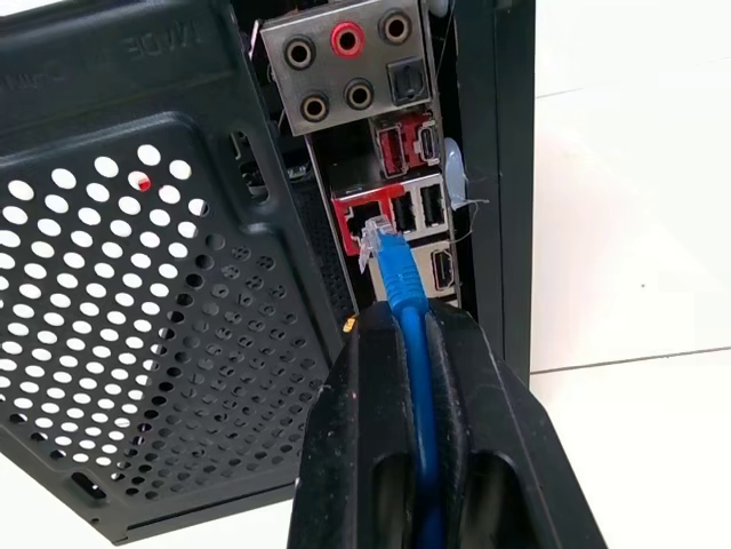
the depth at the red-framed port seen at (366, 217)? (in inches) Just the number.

5.1

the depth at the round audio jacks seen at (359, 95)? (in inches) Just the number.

4.4

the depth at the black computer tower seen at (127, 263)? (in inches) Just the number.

4.8

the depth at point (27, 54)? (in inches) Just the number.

3.6

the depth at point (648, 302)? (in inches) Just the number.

9.3

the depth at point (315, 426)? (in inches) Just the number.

2.5

